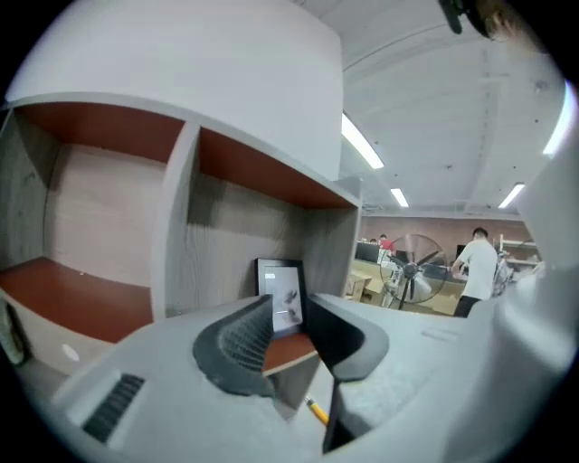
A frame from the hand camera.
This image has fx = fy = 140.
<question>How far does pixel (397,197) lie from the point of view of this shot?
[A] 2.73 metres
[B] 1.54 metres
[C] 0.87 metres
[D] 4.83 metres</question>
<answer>A</answer>
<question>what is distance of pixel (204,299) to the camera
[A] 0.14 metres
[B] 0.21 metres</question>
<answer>B</answer>
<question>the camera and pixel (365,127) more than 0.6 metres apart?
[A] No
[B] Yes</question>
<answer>B</answer>
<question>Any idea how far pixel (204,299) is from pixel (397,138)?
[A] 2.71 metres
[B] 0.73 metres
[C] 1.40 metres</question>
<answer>A</answer>
